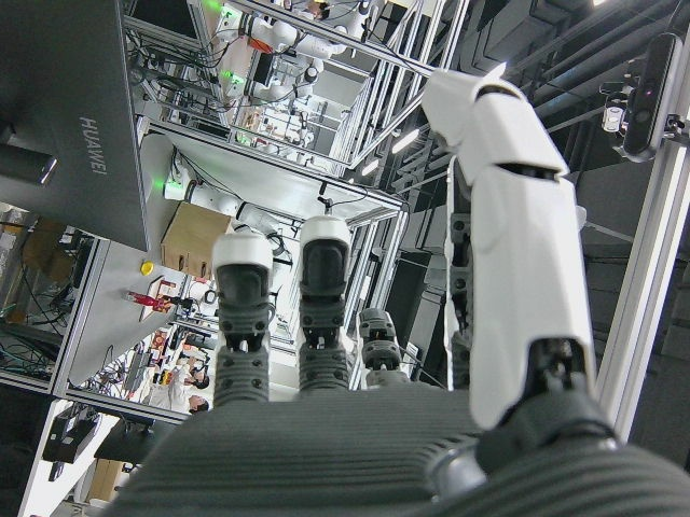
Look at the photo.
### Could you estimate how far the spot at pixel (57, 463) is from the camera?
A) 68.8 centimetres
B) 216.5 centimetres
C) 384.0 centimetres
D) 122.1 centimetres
B

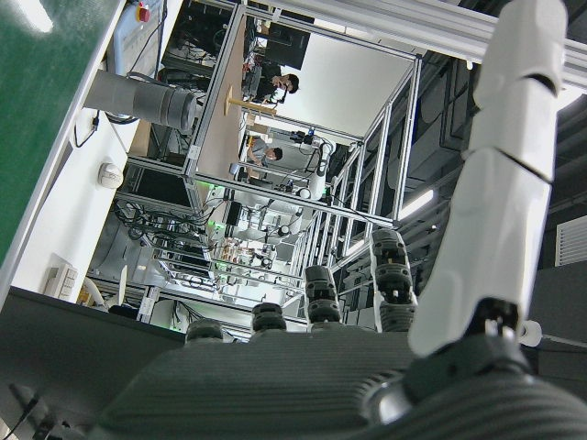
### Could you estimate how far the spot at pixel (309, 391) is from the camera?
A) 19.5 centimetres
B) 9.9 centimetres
B

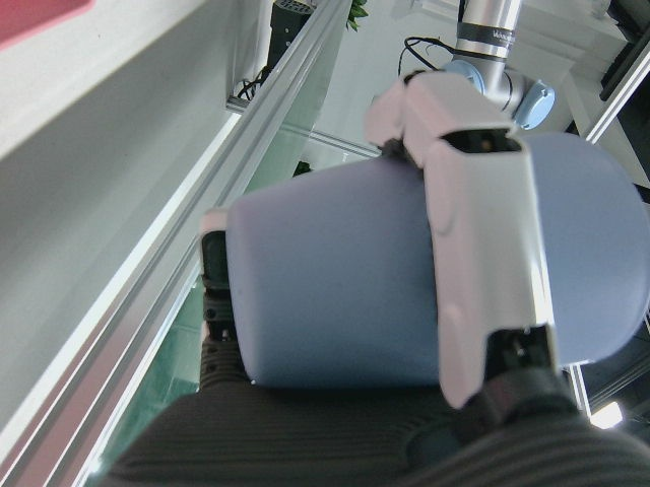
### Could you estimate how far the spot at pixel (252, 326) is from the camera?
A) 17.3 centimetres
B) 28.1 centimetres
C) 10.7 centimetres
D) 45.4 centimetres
C

